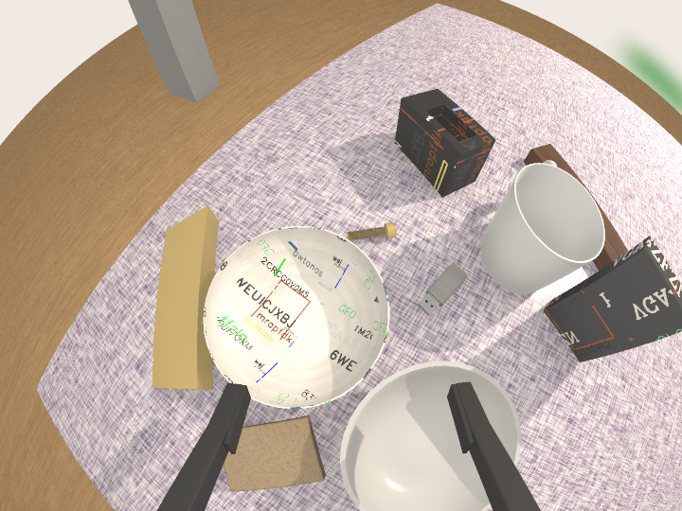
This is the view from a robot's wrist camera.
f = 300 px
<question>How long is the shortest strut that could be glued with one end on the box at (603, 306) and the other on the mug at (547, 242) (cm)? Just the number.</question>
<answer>1.0</answer>
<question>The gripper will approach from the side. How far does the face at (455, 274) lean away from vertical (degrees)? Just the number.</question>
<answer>90</answer>
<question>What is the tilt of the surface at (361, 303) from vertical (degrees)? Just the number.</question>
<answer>55</answer>
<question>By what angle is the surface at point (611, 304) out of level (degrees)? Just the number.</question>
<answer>90</answer>
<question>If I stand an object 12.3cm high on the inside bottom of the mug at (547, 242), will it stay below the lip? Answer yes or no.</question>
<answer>No</answer>
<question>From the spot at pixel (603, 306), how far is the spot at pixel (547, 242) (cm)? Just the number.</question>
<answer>9.4</answer>
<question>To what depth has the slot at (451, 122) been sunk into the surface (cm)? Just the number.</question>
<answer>1.5</answer>
